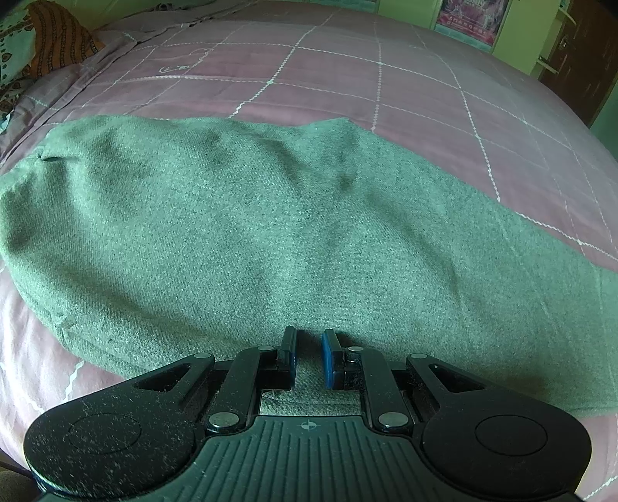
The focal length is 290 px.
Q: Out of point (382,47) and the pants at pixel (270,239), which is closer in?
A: The pants at pixel (270,239).
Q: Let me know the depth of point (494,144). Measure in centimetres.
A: 32.2 cm.
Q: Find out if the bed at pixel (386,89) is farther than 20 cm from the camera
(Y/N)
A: Y.
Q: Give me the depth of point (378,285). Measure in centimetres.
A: 17.8 cm.
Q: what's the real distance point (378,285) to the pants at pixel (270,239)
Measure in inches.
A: 2.9 in.
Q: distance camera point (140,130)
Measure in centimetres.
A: 18.8 cm.
